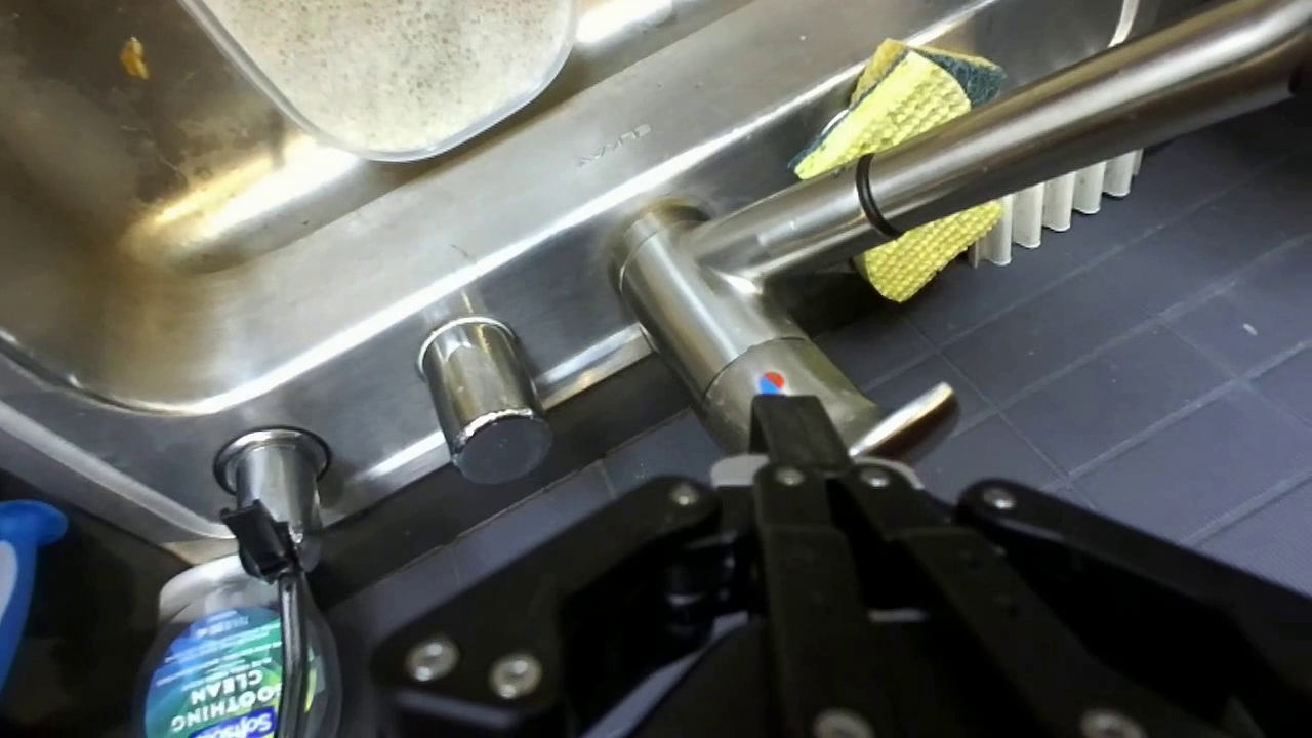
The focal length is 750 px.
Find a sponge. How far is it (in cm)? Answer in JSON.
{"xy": [892, 113], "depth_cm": 30.5}
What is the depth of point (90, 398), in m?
0.300
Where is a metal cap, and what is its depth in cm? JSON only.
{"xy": [488, 399], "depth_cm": 30.6}
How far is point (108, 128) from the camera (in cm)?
35.4
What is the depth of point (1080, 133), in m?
0.203
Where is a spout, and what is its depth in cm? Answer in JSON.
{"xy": [1067, 127], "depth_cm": 20.5}
